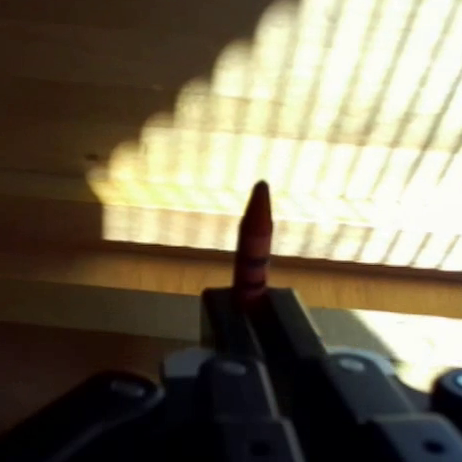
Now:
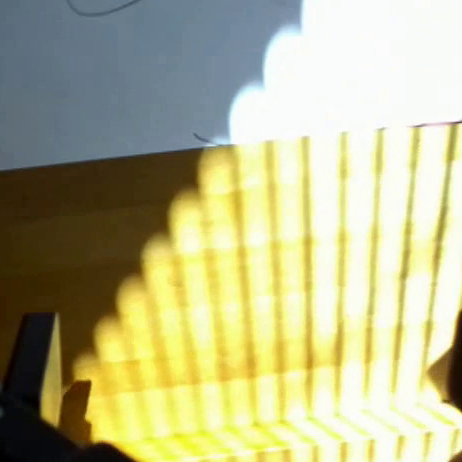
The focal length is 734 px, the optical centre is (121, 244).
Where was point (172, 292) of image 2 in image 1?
[322, 27]
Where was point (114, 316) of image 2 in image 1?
[247, 41]
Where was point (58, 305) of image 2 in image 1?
[193, 14]
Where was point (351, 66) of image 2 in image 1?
out of view
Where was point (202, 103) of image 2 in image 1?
out of view
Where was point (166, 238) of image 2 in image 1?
out of view
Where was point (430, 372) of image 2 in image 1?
out of view
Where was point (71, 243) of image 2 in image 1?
out of view
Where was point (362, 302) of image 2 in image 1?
out of view
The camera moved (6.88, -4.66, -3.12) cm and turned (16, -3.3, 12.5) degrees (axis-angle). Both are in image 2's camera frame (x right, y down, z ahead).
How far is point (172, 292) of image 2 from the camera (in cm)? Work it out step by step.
Same point in image 1: (322, 27)
Lens distortion: small
Without the rotation = (322, 27) rotated by (-16, 3.3, -12.5) degrees = (329, 194)
Parallax in x = 329 - 172 = 157 px
Pixels from centre = 329 - 121 = 208 px
Depth = (focal length × move right - pixels from centre × move ahead) / parallax = (734 × 6.88 - 208 × (-3.12)) / 157 = (5049.92 - (-648.96)) / 157 = 5698.88 / 157 = 36.3 cm
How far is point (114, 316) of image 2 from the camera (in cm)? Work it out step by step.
Same point in image 1: (247, 41)
Lens distortion: small
Without the rotation = (247, 41) rotated by (-16, 3.3, -12.5) degrees = (261, 222)
Parallax in x = 261 - 114 = 147 px
Pixels from centre = 261 - 121 = 140 px
Depth = (focal length × move right - pixels from centre × move ahead) / parallax = (734 × 6.88 - 140 × (-3.12)) / 147 = (5049.92 - (-436.8)) / 147 = 5486.72 / 147 = 37.3 cm
